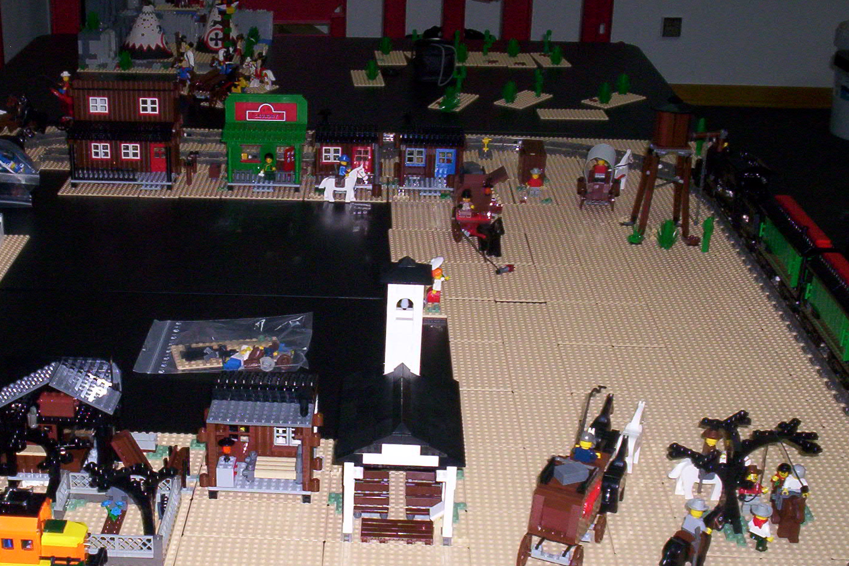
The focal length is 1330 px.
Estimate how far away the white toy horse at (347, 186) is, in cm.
203.3
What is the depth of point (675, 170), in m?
1.852
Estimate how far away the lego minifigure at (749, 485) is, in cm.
122.2
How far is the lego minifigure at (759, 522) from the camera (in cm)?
116.5
